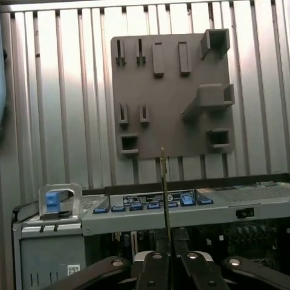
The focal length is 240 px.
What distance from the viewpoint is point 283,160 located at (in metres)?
0.420

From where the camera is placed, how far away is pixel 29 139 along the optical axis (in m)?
0.423

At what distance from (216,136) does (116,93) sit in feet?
0.616

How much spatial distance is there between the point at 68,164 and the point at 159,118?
178 mm

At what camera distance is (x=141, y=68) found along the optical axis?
16.66 inches

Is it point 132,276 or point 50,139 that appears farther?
point 50,139

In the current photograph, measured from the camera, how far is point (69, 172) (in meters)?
0.419

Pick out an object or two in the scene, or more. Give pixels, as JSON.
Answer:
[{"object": "ram", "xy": [163, 181]}]

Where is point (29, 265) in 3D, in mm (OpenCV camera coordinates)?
(-120, 126, 251)

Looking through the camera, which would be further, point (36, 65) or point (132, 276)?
point (36, 65)

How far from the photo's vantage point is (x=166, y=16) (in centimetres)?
44.1

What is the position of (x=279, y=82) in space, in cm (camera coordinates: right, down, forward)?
(24.8, -11.5, 42.9)

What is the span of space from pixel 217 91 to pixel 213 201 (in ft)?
0.432

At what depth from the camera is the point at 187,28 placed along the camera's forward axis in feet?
1.428

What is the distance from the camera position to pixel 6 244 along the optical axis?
407 mm

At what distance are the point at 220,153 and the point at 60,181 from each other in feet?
0.930

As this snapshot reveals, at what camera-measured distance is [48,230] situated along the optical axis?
0.249 m

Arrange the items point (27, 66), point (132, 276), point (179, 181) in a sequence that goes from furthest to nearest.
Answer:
point (27, 66), point (179, 181), point (132, 276)
